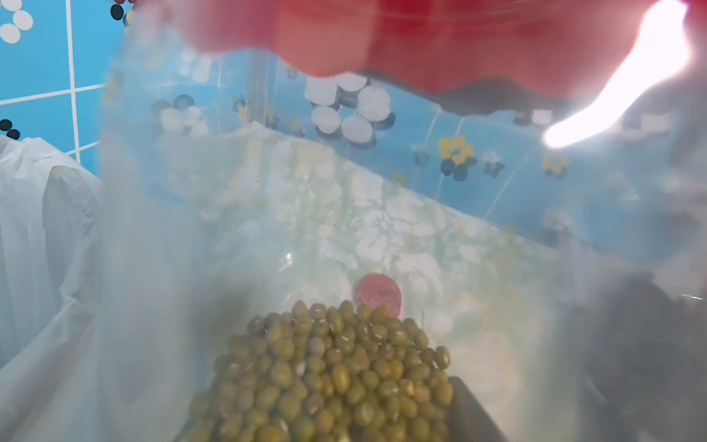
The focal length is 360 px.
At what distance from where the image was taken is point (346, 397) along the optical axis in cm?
5.8

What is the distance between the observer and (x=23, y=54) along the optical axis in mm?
408

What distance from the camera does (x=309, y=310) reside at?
69 millimetres

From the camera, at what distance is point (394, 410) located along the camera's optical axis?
71mm

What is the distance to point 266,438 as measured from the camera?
0.212 ft

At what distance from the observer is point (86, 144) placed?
1.736ft

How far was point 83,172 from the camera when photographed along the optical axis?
0.175 meters

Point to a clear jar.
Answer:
(353, 208)

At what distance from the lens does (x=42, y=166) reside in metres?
0.164

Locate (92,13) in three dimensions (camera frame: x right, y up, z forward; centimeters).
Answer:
(-37.0, 27.6, 46.4)
